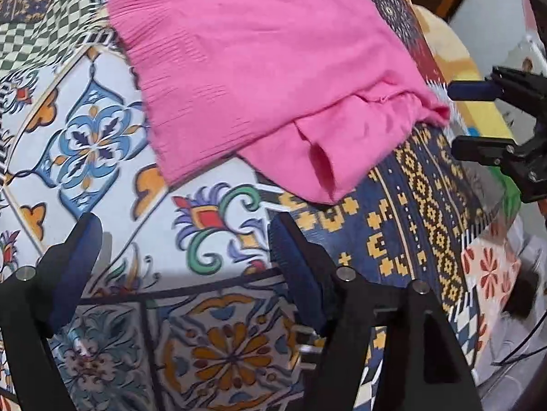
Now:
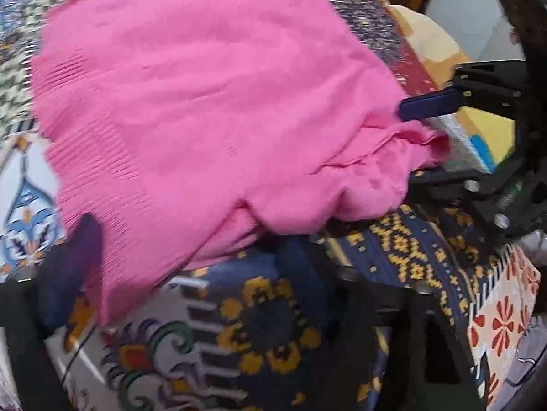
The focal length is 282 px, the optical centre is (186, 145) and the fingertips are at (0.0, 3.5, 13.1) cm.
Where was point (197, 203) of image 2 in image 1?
[263, 100]
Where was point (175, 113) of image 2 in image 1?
[244, 38]
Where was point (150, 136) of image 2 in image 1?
[225, 50]
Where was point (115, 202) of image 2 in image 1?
[194, 93]
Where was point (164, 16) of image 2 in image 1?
out of view
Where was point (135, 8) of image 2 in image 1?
out of view
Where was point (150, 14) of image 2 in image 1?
out of view
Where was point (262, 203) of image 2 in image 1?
[312, 111]
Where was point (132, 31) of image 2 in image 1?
out of view
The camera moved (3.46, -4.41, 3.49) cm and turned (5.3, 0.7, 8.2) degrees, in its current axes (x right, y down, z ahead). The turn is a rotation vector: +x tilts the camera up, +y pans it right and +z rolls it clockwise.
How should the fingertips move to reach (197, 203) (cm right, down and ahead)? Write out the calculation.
Same point in image 1: (263, 100)
Lens distortion: small
With the camera's turn undone = (263, 100) rotated by (-5.3, -0.7, -8.2) degrees = (253, 116)
Disparity in y = 116 - 203 = -87 px
Pixels from centre = 116 - 145 = -29 px
Depth = (focal length * move down - pixels from centre * move ahead) / disparity = (282 * (-4.41) - (-29) * 3.49) / (-87) = (-1243.62 - (-101.21)) / (-87) = -1142.41 / (-87) = 13.1 cm
Right of the camera = (x - centre x) * depth / focal length = (197 - 186) * 13.1 / 282 = 0.5 cm
Down from the camera = (y - centre y) * depth / focal length = (203 - 145) * 13.1 / 282 = 2.7 cm
Offset = (right, down, depth) - fingertips = (0.5, 2.7, 13.1) - (0.0, 3.5, 13.1) = (0.5, -0.8, 0.0) cm
Between the fingers? yes
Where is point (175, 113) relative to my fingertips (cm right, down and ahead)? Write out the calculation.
Same point in image 1: (244, 38)
Lens distortion: too large to triangulate
Depth ≈ 16.2 cm
Right of the camera = (x - centre x) * depth / focal length = (175 - 186) * 16.2 / 282 = -0.6 cm
Down from the camera = (y - centre y) * depth / focal length = (113 - 145) * 16.2 / 282 = -1.8 cm
Offset = (right, down, depth) - fingertips = (-0.6, -1.8, 16.2) - (0.0, 3.5, 13.1) = (-0.6, -5.3, 3.1) cm
Between the fingers? no
